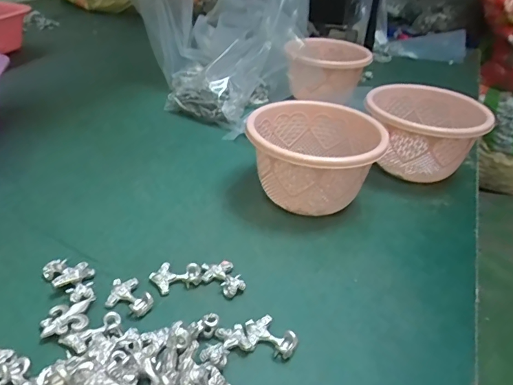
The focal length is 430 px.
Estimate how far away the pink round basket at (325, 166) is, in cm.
47.7
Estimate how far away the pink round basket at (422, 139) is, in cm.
57.2
